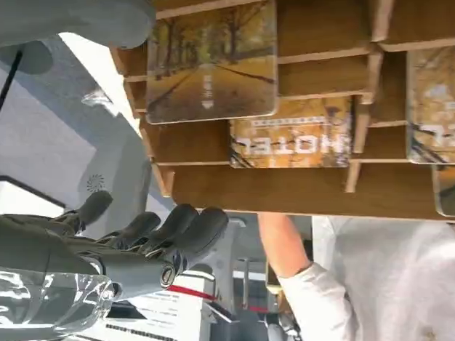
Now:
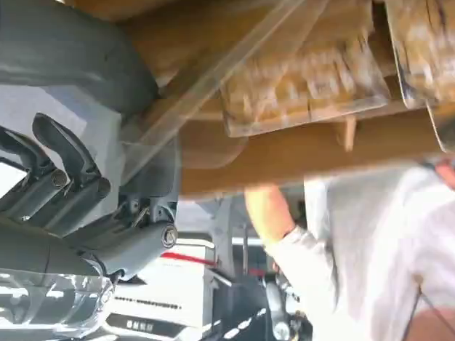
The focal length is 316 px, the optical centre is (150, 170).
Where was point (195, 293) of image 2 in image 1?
[191, 326]
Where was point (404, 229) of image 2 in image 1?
[417, 283]
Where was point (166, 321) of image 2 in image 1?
out of view
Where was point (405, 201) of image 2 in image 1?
[419, 254]
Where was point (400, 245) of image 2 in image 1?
[414, 299]
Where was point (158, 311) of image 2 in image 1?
out of view
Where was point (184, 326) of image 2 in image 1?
out of view
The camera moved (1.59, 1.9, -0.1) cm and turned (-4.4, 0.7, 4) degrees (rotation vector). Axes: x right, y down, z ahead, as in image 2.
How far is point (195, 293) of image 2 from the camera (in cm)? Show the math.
Match in image 1: (191, 326)
Lens distortion: small
Without the rotation = (191, 326) rotated by (4.4, -0.7, -4) degrees = (195, 294)
Parallax in y = 294 − 293 = 1 px, too small to triangulate
Depth by eye ≈ 381.4 cm
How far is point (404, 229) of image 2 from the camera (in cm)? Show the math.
Match in image 1: (417, 283)
Lens distortion: too large to triangulate
Depth by eye ≈ 69.7 cm
